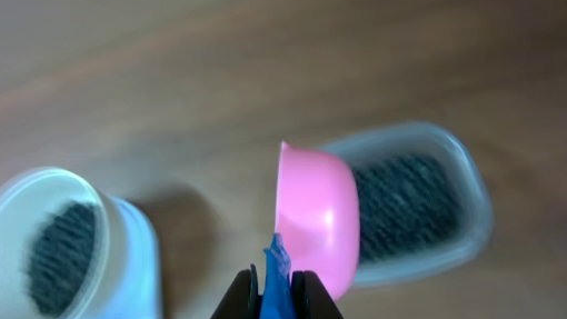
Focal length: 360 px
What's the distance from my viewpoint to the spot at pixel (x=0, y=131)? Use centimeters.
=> Roughly 56.7cm.
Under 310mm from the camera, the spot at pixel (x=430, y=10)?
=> nope
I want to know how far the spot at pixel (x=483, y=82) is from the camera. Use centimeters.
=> About 38.2cm.
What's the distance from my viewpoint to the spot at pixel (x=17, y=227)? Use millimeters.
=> Maybe 397mm.
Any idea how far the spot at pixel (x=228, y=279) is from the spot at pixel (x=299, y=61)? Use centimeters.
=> 27.3cm or so.
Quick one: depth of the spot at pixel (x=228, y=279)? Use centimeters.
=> Roughly 38.8cm from the viewpoint.
